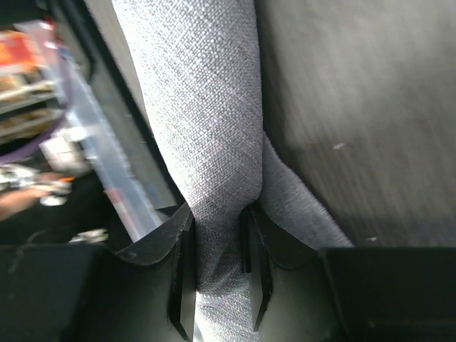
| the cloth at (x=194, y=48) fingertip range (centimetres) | 8.5 |
